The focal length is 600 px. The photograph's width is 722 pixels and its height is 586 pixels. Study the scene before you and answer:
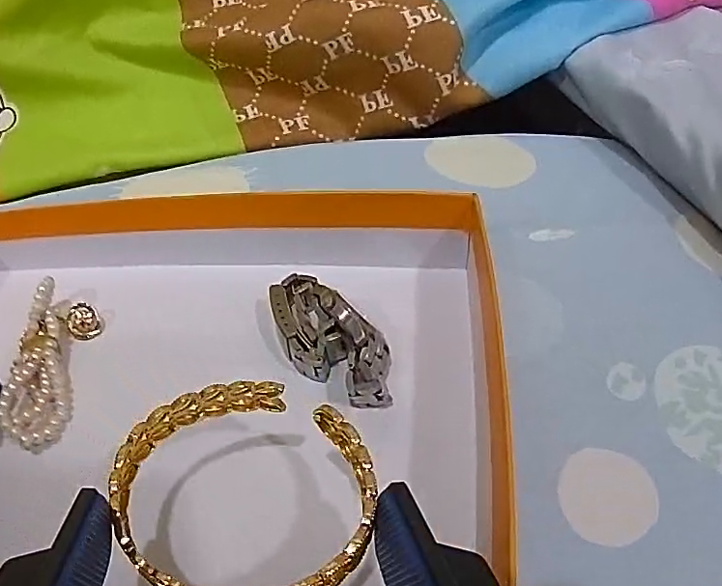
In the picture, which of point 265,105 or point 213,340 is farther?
point 265,105

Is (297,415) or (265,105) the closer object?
(297,415)

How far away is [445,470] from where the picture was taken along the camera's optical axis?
0.152 meters

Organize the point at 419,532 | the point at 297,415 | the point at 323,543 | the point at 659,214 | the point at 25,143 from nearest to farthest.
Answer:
1. the point at 419,532
2. the point at 323,543
3. the point at 297,415
4. the point at 659,214
5. the point at 25,143

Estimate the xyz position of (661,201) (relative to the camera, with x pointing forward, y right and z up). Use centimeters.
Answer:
(24.7, 13.8, 4.4)

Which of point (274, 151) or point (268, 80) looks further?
point (268, 80)

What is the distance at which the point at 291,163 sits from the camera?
0.278 metres

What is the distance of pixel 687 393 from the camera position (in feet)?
0.552

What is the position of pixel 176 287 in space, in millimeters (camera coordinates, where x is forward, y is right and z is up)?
(210, -67, 3)

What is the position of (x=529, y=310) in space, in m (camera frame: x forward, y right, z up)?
(0.197, 0.057, -0.005)

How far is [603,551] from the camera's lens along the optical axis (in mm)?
133

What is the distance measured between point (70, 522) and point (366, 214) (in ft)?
0.465

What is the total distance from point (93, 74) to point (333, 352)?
10.52 inches

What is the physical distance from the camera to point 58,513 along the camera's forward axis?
0.142m

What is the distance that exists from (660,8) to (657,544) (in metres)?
0.333

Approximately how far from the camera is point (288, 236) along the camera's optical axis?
0.210 m

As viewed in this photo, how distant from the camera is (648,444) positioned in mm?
156

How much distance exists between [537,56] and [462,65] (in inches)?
1.71

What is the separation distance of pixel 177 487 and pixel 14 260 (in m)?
0.138

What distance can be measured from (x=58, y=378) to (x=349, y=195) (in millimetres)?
113

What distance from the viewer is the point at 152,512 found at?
0.144m

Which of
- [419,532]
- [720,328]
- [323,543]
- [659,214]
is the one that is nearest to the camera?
[419,532]

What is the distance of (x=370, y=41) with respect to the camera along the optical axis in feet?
0.969
